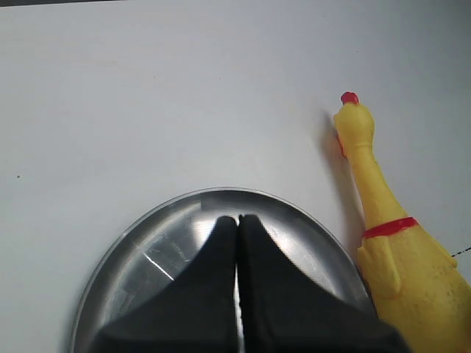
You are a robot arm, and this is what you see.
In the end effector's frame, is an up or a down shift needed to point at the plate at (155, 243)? down
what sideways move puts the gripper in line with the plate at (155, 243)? left: 7.1 cm
